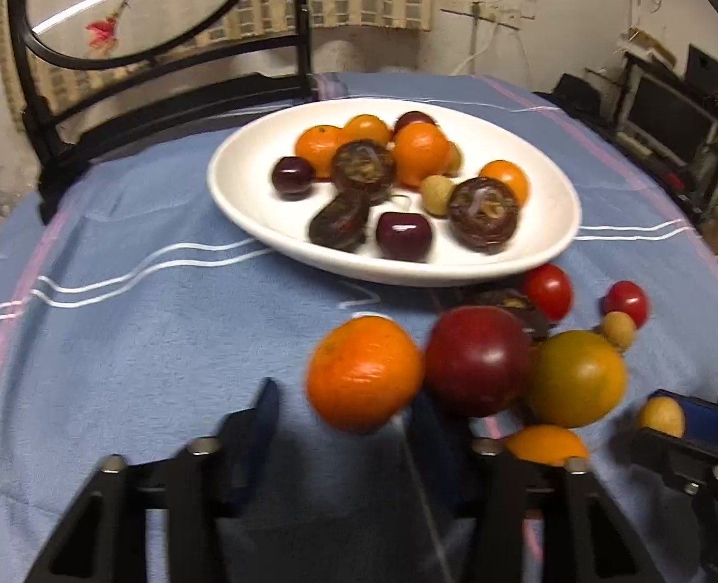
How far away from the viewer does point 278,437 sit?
10.9 centimetres

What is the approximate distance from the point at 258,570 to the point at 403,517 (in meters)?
0.056

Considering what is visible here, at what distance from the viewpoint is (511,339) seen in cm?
8.6

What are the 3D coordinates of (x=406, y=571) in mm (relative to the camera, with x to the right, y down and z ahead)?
(18, 95, 76)

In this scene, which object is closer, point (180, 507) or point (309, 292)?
point (180, 507)

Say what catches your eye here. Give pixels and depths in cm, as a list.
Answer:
- small orange mandarin [363,373]: 8.8 cm
- dark plum [478,359]: 8.4 cm

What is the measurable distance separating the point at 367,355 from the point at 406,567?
0.078 m

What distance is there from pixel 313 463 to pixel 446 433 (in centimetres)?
5.2

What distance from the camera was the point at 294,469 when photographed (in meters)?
0.101

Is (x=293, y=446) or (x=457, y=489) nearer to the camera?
(x=457, y=489)

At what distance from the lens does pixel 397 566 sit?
0.078m

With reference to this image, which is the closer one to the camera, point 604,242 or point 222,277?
point 222,277

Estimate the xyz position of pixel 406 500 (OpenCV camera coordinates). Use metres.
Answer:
(0.018, 0.074, 0.095)

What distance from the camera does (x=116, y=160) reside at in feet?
0.918

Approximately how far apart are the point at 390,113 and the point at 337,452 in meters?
0.297

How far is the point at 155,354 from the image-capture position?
0.418ft

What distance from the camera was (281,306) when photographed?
0.149m

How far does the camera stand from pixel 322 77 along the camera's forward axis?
1.493 ft
